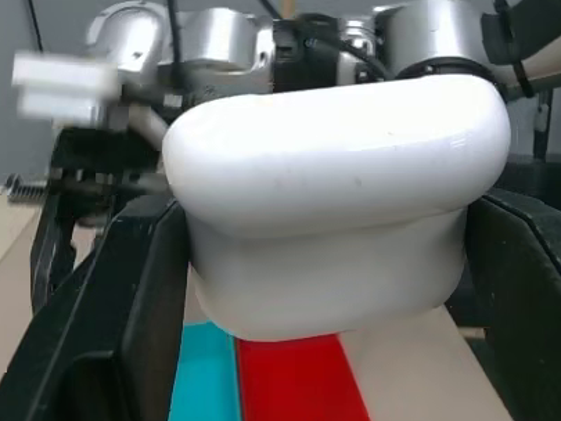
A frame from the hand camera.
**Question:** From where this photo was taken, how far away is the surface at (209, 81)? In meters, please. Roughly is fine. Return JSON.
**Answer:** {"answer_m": 0.31}

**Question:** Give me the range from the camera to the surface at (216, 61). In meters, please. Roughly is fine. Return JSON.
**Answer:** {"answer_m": 0.30}

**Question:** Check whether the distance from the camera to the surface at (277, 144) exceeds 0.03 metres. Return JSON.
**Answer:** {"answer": true}

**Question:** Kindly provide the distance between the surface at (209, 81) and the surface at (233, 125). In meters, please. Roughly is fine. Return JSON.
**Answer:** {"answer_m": 0.24}

